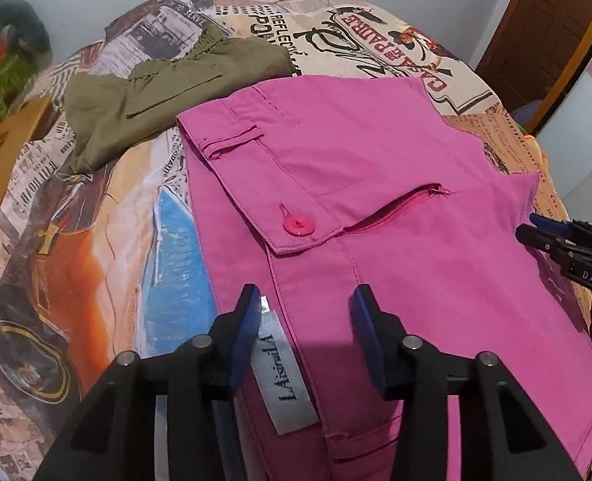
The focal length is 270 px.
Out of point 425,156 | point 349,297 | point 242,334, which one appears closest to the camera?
point 242,334

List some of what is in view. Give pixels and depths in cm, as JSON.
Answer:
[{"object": "bed", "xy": [91, 249], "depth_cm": 16.1}]

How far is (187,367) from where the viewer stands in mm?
66

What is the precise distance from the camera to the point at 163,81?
10.10 inches

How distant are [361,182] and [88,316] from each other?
0.696 feet

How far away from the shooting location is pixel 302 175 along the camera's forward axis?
6.55 inches

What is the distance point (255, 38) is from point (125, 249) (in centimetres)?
34.6

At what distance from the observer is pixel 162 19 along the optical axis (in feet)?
1.111

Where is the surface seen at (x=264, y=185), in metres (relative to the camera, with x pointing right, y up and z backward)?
(-0.019, 0.034, -0.159)

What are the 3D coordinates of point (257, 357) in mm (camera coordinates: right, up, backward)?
(-17, -50, -105)

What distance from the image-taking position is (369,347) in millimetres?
86

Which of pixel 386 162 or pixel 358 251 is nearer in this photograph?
pixel 358 251

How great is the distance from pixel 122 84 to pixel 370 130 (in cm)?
34.3

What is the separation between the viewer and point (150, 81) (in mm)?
265

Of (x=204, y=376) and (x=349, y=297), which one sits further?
(x=349, y=297)

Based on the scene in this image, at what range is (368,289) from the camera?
0.365 ft

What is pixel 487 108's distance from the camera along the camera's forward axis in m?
0.310

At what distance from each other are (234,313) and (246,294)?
0.014m
